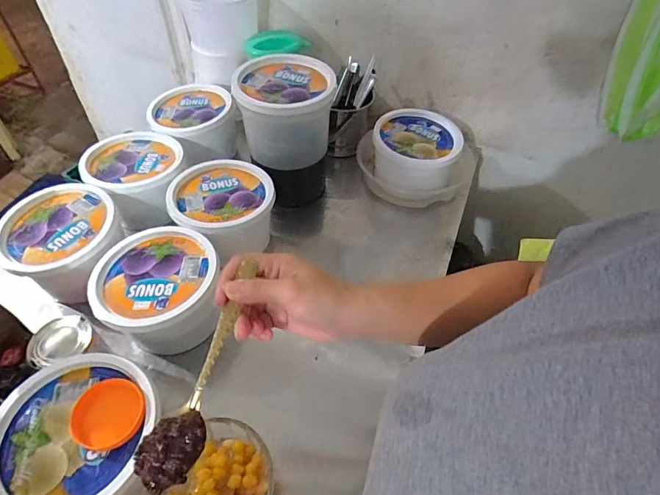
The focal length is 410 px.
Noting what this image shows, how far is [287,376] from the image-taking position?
571 mm

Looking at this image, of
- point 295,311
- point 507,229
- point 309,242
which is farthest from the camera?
point 507,229

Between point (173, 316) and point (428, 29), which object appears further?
point (428, 29)

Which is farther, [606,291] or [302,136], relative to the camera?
[302,136]

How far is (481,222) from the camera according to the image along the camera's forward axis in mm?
1185

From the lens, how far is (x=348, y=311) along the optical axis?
13.71 inches

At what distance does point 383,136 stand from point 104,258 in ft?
1.828

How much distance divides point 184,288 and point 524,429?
464 millimetres

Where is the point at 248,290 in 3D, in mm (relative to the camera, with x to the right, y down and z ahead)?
(-66, 35, 337)

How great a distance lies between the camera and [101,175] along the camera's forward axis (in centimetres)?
72.4

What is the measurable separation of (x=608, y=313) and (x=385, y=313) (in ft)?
0.557

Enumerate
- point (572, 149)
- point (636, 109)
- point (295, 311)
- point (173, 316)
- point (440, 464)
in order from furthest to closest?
point (572, 149) → point (636, 109) → point (173, 316) → point (295, 311) → point (440, 464)

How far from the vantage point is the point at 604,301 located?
0.777ft

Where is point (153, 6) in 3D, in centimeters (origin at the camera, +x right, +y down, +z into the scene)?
(-46.8, -64.2, 109.9)

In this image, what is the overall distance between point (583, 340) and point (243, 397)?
1.509ft

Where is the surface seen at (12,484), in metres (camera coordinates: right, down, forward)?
(-0.318, 0.238, 0.414)

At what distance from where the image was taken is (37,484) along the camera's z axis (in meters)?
0.415

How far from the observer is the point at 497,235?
119.0 centimetres

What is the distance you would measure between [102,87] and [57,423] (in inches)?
54.37

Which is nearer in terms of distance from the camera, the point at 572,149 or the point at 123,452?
the point at 123,452

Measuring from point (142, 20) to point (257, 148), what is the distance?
2.426 feet

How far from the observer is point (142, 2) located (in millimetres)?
1113

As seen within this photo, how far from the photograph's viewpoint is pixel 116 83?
4.717 ft
